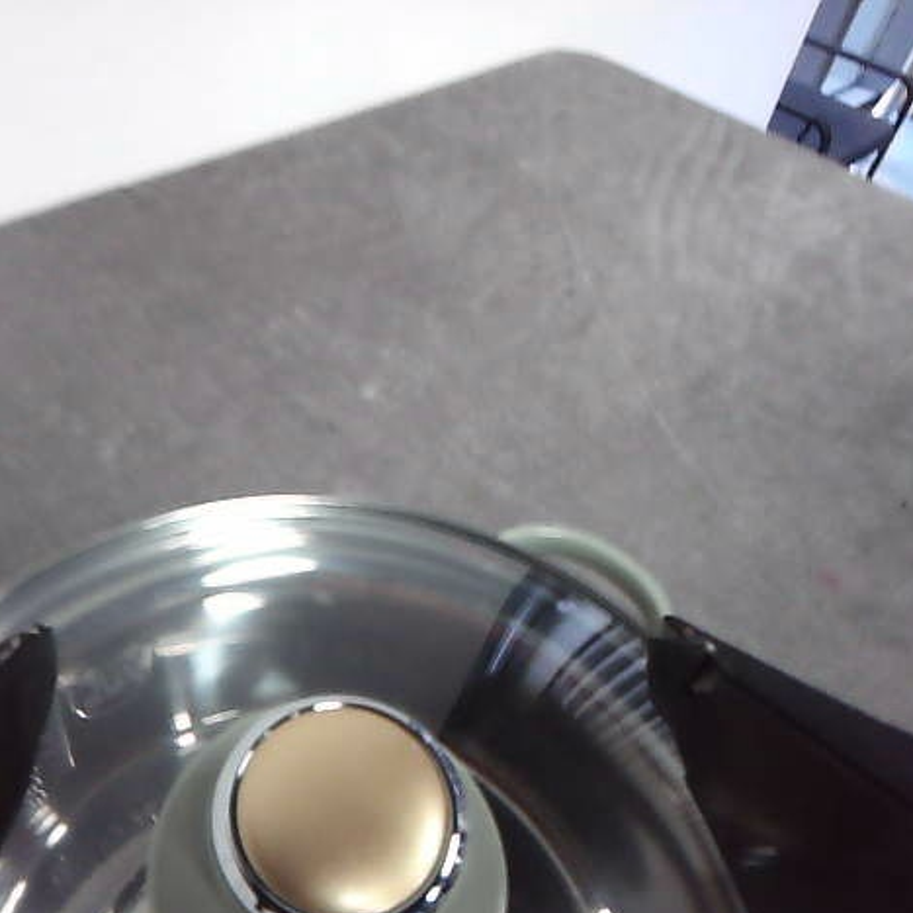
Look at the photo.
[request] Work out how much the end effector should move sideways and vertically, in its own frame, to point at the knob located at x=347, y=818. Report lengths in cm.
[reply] left: 0.2 cm, down: 4.4 cm
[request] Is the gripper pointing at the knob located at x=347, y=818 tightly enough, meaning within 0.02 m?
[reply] no
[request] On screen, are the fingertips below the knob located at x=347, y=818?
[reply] no
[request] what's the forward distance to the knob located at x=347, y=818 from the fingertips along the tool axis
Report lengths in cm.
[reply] about 1.4 cm
